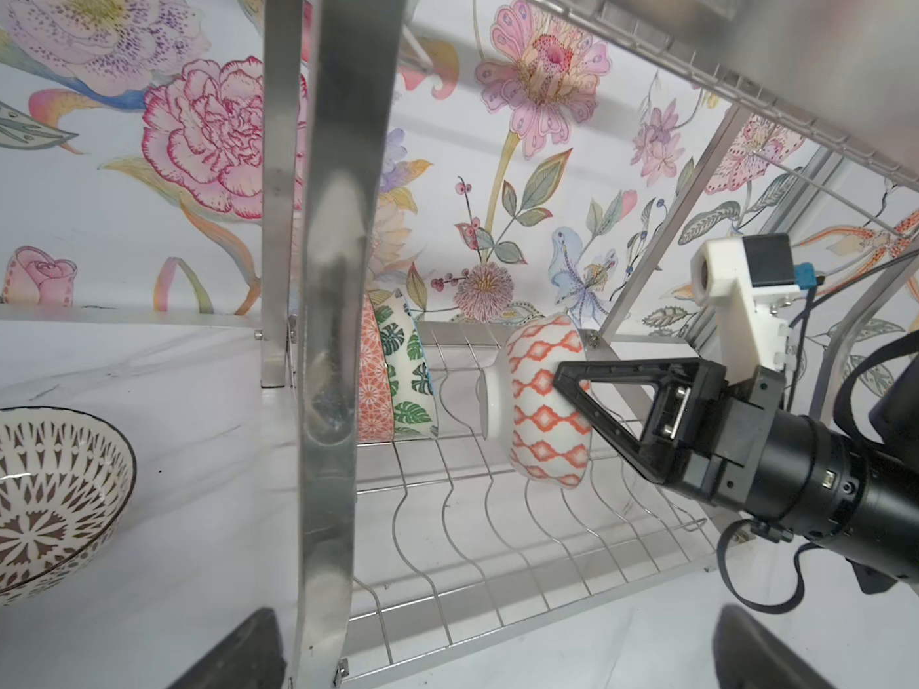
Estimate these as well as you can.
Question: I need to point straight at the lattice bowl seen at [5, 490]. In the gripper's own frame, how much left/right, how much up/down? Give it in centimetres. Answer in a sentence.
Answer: Move the gripper 29.8 centimetres to the left and 8.7 centimetres down.

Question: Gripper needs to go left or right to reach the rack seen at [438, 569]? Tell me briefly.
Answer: Hmm, left.

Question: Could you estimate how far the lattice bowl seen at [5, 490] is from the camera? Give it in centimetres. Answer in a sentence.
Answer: The camera is 26.8 centimetres from the lattice bowl.

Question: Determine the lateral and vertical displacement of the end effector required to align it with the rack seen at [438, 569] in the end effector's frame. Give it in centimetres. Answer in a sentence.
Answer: Aligning the claw with the rack seen at [438, 569] in the end effector's frame takes 4.6 centimetres to the left and 19.3 centimetres down.

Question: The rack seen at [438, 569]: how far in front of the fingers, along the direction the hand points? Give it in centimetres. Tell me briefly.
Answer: Something like 19.0 centimetres.

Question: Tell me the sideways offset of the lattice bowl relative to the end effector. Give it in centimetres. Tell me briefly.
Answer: About 29.8 centimetres to the left, I think.

